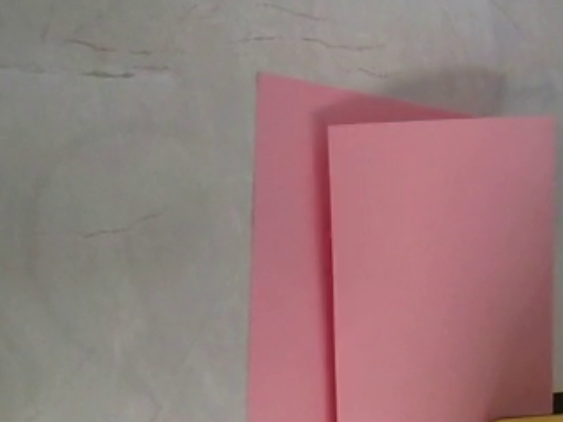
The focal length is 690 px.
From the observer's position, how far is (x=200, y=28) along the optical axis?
135 mm

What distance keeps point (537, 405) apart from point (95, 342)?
13.1 cm

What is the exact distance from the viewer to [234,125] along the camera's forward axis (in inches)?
5.56

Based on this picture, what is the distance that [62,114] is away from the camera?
11.5 cm

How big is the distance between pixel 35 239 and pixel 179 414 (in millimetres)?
46

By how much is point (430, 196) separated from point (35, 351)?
0.340ft

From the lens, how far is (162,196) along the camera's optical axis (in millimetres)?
129

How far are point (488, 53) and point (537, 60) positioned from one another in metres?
0.031

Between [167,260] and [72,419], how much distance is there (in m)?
0.034

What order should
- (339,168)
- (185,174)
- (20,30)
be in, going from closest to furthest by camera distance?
(20,30)
(185,174)
(339,168)

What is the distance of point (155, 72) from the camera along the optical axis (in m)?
0.128

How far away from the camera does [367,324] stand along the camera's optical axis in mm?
168

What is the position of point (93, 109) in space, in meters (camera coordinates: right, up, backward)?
(-0.032, 0.017, -0.119)

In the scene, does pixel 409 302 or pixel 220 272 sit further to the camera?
pixel 409 302

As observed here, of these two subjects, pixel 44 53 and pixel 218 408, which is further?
pixel 218 408

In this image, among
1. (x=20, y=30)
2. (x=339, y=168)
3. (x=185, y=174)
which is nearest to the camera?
(x=20, y=30)

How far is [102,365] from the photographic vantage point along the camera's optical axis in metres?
0.121

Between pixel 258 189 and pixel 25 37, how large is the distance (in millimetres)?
55

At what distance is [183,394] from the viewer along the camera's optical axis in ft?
0.438

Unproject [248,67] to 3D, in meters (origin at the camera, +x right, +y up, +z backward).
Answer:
(-0.007, 0.029, -0.144)

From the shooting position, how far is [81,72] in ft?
0.386

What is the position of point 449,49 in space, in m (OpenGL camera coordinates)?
(0.045, 0.043, -0.194)

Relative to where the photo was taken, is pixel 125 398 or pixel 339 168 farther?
pixel 339 168
